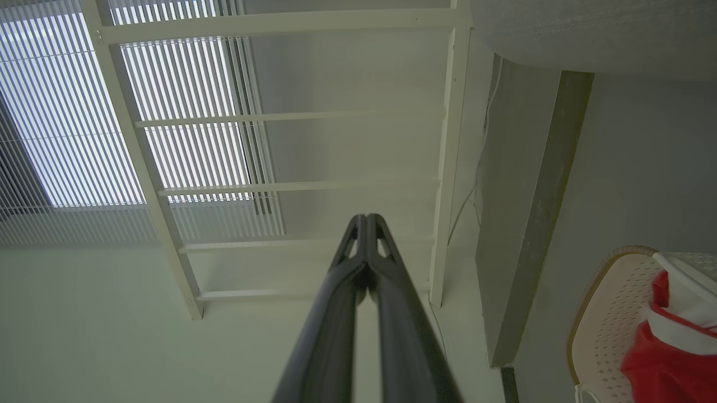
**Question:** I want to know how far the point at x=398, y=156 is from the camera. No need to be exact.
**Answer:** approximately 100 cm

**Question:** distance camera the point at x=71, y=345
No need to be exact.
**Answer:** approximately 93 cm

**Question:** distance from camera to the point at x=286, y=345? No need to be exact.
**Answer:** approximately 91 cm

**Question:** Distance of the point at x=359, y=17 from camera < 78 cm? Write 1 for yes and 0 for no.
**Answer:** 1

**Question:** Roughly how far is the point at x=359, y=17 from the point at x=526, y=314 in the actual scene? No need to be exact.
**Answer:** approximately 90 cm

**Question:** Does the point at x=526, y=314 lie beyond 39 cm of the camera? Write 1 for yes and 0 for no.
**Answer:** 1

